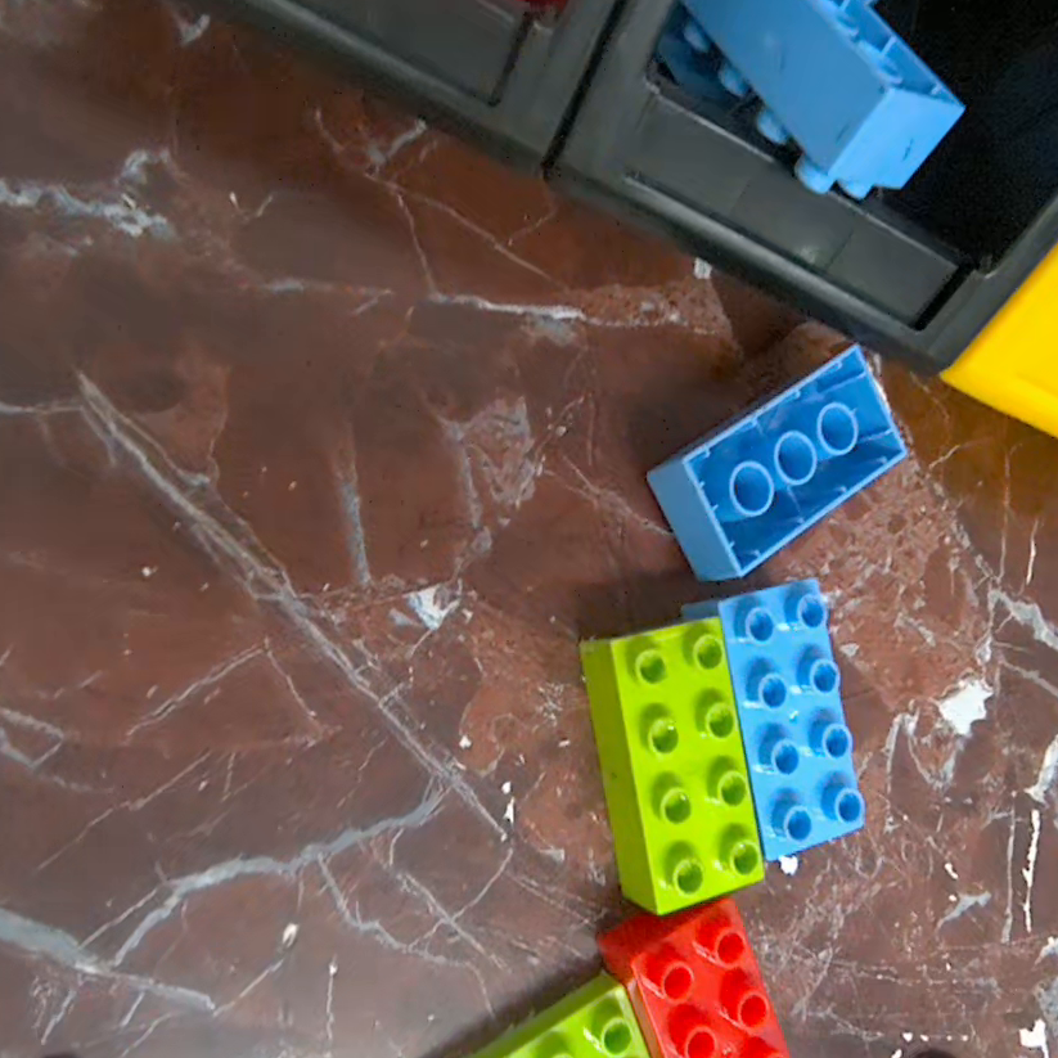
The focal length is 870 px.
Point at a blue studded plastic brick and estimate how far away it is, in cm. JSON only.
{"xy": [760, 481], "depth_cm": 22.4}
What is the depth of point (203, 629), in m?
0.196
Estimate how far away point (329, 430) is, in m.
0.208
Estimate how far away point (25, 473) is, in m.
0.186
